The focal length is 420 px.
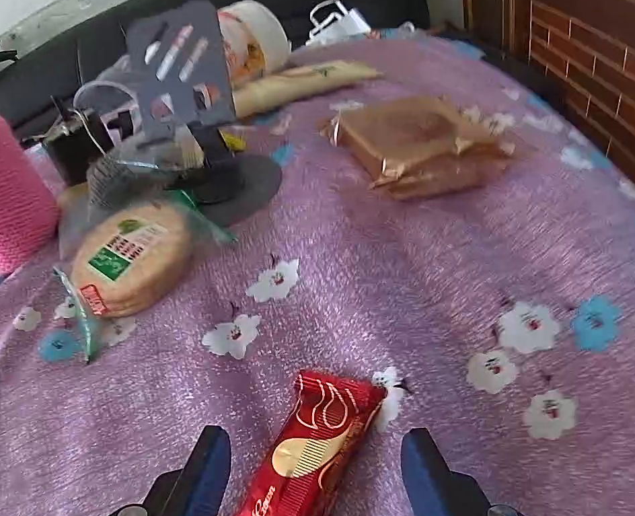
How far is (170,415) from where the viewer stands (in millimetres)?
150

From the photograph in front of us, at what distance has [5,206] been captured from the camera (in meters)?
0.224

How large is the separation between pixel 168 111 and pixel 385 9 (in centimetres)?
112.8

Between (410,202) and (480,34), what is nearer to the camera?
(410,202)

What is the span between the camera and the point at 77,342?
187 mm

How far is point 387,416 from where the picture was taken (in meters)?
0.130

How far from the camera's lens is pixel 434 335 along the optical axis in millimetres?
149

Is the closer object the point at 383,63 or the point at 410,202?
the point at 410,202

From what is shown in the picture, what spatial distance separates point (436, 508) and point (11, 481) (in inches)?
7.50

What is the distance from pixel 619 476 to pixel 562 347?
5.3 cm

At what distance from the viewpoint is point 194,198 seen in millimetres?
239

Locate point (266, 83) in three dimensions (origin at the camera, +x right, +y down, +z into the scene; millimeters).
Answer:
(-41, -147, 322)

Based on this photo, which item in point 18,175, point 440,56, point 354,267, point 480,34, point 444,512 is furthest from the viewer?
point 480,34

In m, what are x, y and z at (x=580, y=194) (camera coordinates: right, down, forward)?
(0.134, -0.038, 0.181)

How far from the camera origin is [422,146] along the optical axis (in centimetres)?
20.0

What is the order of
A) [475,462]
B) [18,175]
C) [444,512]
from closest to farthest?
[444,512] < [475,462] < [18,175]

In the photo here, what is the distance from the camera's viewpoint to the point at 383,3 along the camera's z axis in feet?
3.501

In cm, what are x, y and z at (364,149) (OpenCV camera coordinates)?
(2.4, -5.7, 21.1)

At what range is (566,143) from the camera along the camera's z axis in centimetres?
21.0

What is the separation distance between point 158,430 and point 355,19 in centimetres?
112.4

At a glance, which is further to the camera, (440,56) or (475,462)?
(440,56)

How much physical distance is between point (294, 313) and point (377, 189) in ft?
0.272
